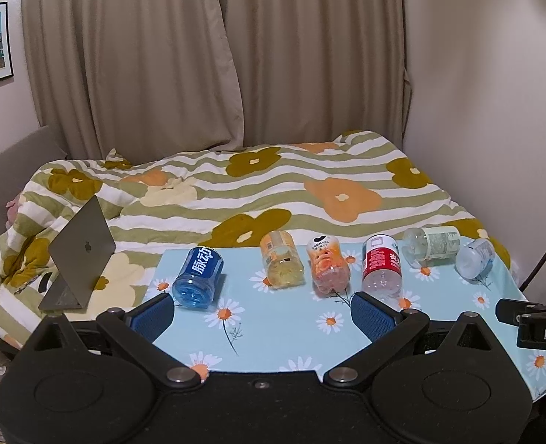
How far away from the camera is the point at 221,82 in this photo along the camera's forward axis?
121.9cm

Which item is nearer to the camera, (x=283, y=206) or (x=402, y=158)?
(x=283, y=206)

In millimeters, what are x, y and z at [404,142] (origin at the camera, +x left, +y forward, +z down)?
(-784, 1468, -477)

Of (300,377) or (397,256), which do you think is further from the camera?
(397,256)

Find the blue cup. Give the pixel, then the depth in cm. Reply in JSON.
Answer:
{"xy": [199, 276], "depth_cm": 39.2}

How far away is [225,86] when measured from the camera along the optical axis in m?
1.231

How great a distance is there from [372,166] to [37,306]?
1.436 metres

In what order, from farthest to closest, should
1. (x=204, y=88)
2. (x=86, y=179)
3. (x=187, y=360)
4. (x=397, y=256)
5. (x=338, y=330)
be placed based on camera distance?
(x=204, y=88) → (x=86, y=179) → (x=397, y=256) → (x=338, y=330) → (x=187, y=360)

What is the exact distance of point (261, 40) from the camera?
4.041 feet

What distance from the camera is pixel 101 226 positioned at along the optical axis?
30.00 inches

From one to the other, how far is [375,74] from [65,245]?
5.387ft

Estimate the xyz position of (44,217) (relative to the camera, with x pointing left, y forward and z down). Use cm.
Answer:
(88.6, 80.1, -2.8)

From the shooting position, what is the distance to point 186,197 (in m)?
1.052

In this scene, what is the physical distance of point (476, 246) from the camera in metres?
0.405

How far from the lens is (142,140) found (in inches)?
58.09

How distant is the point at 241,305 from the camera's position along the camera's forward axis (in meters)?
0.416

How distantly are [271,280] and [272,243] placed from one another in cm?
6.0

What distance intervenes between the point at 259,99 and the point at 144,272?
1122 mm
